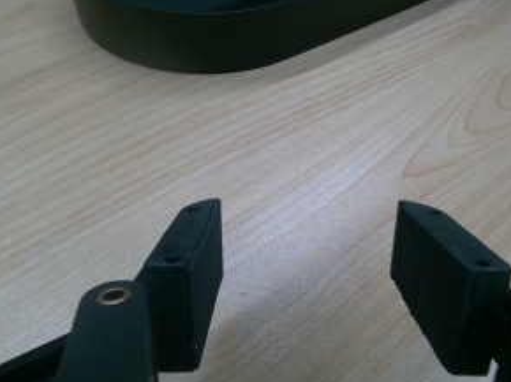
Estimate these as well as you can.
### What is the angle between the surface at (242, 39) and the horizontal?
83°.

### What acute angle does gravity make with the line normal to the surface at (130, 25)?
86°.

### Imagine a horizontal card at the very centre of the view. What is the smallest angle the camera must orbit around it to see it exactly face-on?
38°.

